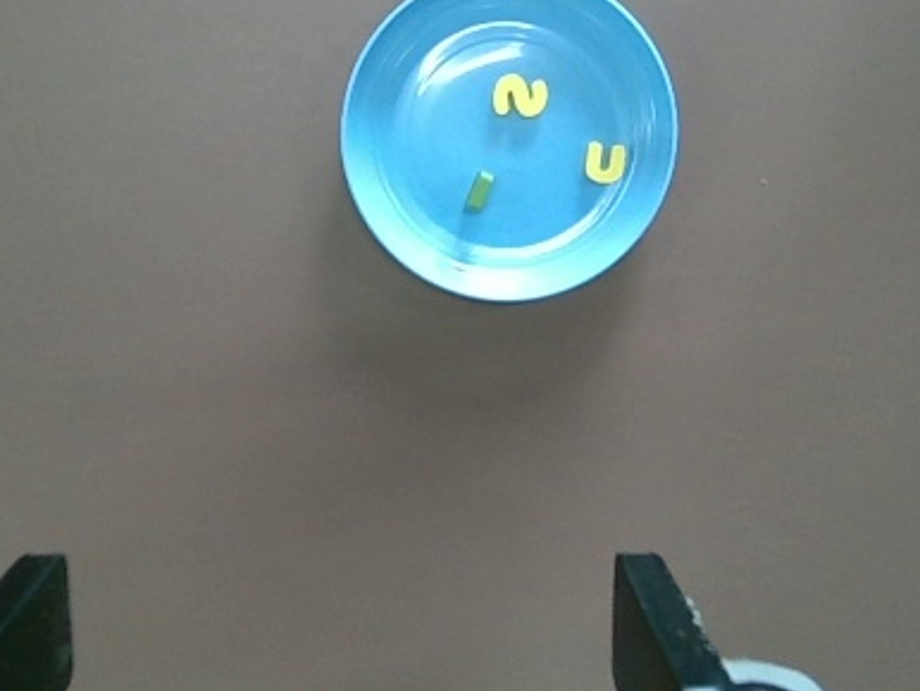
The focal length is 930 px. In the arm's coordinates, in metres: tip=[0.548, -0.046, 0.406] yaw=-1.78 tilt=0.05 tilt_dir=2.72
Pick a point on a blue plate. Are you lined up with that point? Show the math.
Blue plate: pixel (396, 70)
Going straight down, the gripper lands at: (393, 242)
Offset right in the picture ≈ 0.003 m
Offset up in the picture ≈ 0.101 m
Picture right, in the arm's axes = (cos(yaw), sin(yaw)) = (cos(-1.78), sin(-1.78)) = (-0.208, -0.978)
Picture up, in the arm's axes = (-sin(yaw), cos(yaw)) = (0.978, -0.208)
Move = offset right × picture right + offset up × picture up = 0.003 × (-0.208, -0.978) + 0.101 × (0.978, -0.208) = (0.098, -0.024) m
New position = tip + move = (0.548, -0.046) + (0.098, -0.024) = (0.646, -0.070) m
Length of the move = √(0.098² + (-0.024)²) = 0.101 m
Lined up (within 0.02 m)? 0.101 ≥ 0.02, so no
